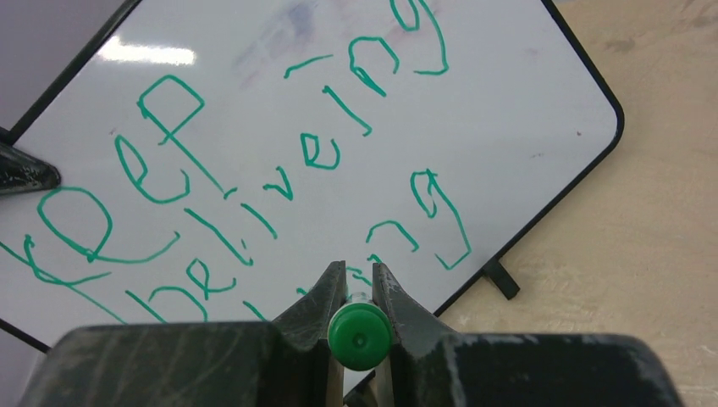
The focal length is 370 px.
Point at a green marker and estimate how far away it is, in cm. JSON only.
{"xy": [360, 326], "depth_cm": 7.7}
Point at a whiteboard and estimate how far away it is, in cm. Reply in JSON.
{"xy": [278, 136], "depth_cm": 26.0}
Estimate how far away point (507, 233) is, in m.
0.294
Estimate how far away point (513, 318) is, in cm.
28.6
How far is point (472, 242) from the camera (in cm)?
29.3
